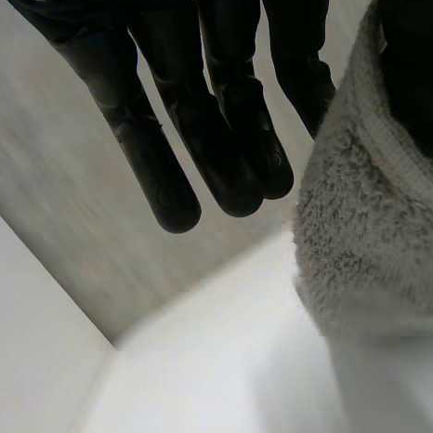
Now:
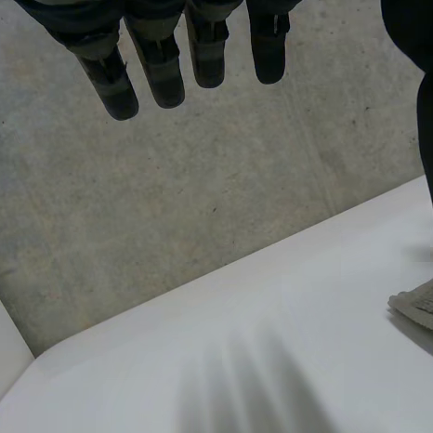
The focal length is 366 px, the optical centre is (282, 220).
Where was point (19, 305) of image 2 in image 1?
[91, 304]
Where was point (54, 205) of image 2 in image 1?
[101, 212]
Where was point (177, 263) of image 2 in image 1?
[221, 246]
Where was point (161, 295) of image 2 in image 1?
[211, 276]
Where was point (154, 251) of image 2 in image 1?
[198, 238]
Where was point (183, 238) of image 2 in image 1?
[222, 222]
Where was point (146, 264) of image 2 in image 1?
[192, 251]
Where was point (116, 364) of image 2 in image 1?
[187, 346]
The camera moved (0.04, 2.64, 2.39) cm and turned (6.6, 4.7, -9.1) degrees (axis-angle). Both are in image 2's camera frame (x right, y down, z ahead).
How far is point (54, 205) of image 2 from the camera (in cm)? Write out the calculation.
Same point in image 1: (101, 212)
Lens distortion: small
With the camera's turn undone = (101, 212) rotated by (-6.6, -4.7, 9.1) degrees = (63, 222)
Parallax in y = 222 - 205 = 17 px
Pixels from centre = 222 - 220 = 2 px
Depth = (focal length * move down - pixels from centre * move ahead) / parallax = (366 * 2.64 - 2 * 2.39) / 17 = (966.24 - 4.78) / 17 = 961.46 / 17 = 56.6 cm
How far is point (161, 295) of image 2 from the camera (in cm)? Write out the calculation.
Same point in image 1: (211, 276)
Lens distortion: small
With the camera's turn undone = (211, 276) rotated by (-6.6, -4.7, 9.1) degrees = (165, 307)
Parallax in y = 307 - 295 = 12 px
Pixels from centre = 307 - 220 = 87 px
Depth = (focal length * move down - pixels from centre * move ahead) / parallax = (366 * 2.64 - 87 * 2.39) / 12 = (966.24 - 207.93) / 12 = 758.31 / 12 = 63.2 cm
